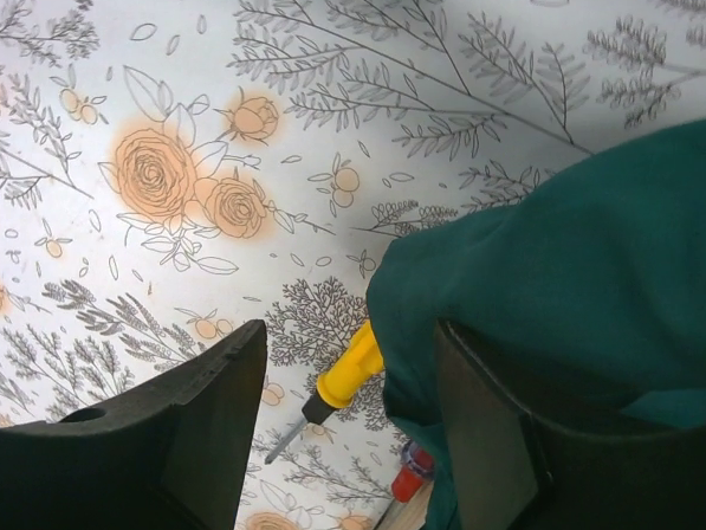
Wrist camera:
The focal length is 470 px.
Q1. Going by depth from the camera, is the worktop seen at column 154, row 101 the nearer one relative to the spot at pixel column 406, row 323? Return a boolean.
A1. False

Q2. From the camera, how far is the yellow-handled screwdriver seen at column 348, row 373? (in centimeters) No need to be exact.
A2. 18 centimeters.

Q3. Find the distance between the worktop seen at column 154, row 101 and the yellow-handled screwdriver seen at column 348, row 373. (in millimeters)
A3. 139 millimeters.

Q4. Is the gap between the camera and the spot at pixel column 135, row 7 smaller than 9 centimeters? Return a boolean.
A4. False

